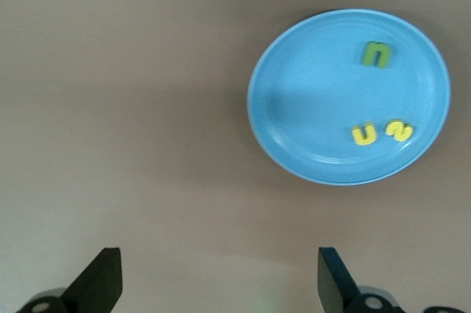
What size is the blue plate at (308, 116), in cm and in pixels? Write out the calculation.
Physical size ≈ 19.3 cm
Edge pixels: (247, 97), (450, 97)
Size in the image = 450 - 247 = 203 px
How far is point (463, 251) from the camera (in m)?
0.426
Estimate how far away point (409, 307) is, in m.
0.495
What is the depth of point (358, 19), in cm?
30.2
